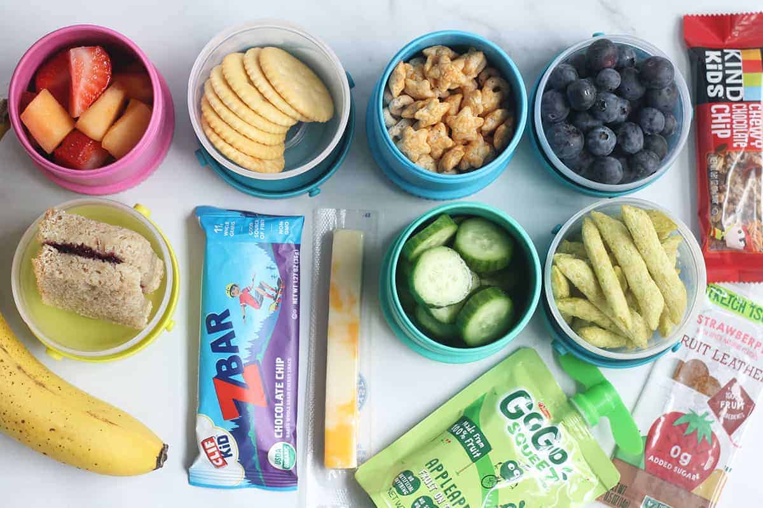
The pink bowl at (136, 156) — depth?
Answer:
48.3 cm
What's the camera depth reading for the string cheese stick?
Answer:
50.8 cm
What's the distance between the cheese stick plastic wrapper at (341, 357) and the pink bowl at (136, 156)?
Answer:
14.3 cm
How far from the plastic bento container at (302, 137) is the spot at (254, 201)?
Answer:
4.2 cm
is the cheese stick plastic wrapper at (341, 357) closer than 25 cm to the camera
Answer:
no
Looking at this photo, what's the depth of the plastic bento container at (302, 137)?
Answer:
52.6 cm
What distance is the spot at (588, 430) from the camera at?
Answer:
51.6 cm
